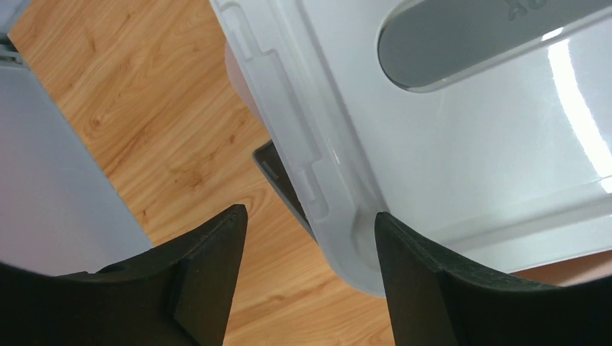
depth difference (pixel (567, 37) farther than pixel (418, 269)) (millimetres)	22
pixel (82, 80) z-depth (millimetres)	364
depth to pixel (37, 140) (millimetres)	390
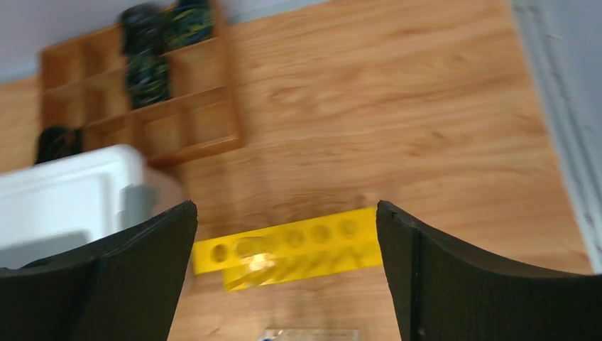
depth difference (pixel (424, 155) farther than pixel (94, 263)) (millimetres)	361
pixel (244, 273) z-depth (millimetres)	440
depth to pixel (336, 137) (millimetres)	466
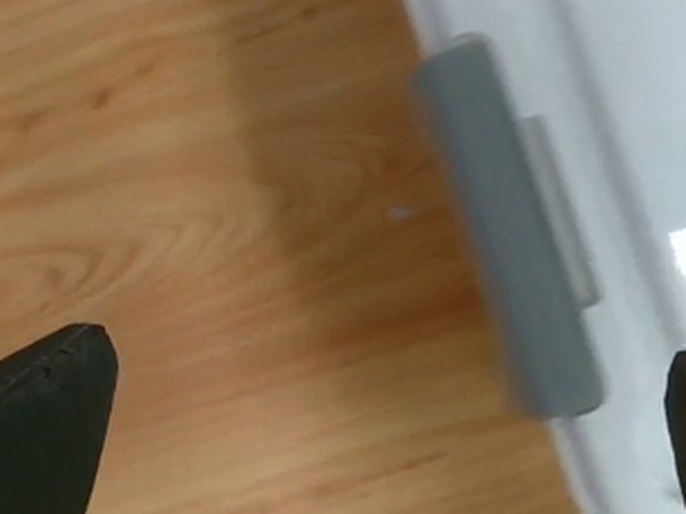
pixel (150, 499) z-depth (millimetres)	415
depth to pixel (173, 59) (millimetres)	417
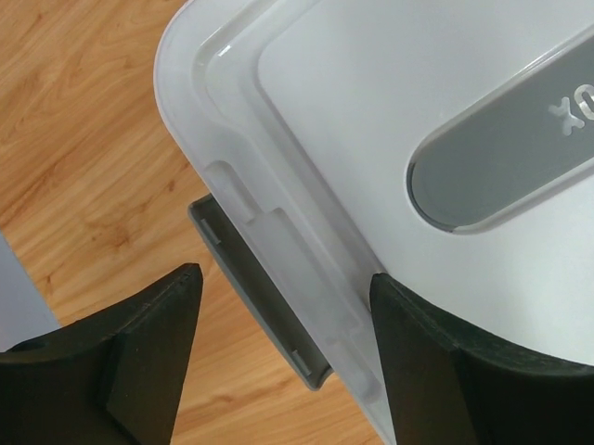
pixel (170, 379) z-depth (millimetres)	112
depth to pixel (442, 371) (millimetres)	80
